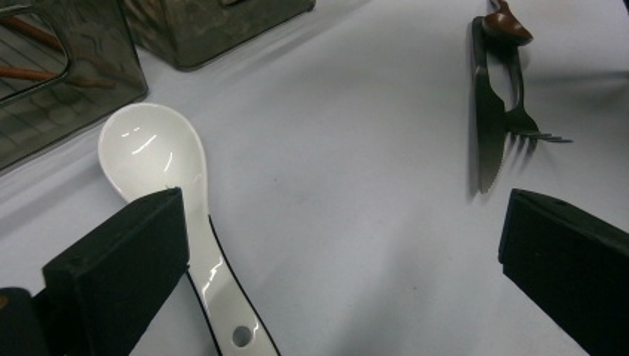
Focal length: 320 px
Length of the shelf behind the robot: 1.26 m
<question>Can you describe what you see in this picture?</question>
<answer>A white spoon, a dark knife and fork with a brown utensil beside them, and dark see-through containers sit on a pale surface, with black gripper fingers at the edges.</answer>
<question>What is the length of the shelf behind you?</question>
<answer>The shelf behind me is 1.26 m long.</answer>
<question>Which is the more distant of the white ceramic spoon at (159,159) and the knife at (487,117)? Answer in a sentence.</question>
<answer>The knife is further.</answer>
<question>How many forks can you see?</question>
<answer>I can see one fork.</answer>
